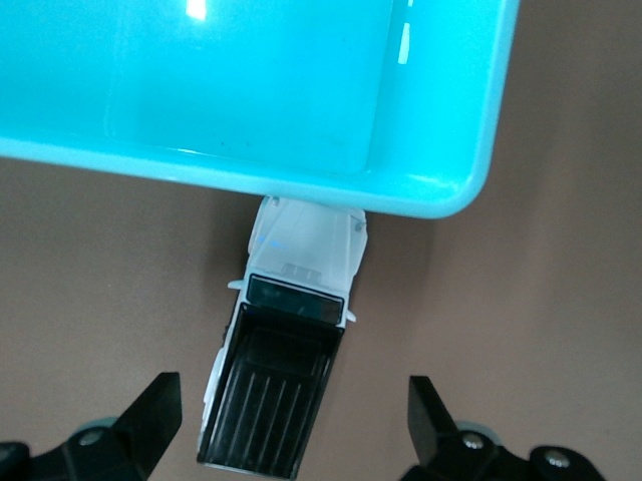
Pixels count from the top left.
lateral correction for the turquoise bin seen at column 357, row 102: right
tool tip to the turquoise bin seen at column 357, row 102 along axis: 4 cm
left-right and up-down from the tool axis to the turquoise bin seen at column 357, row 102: right: 3 cm / up: 12 cm
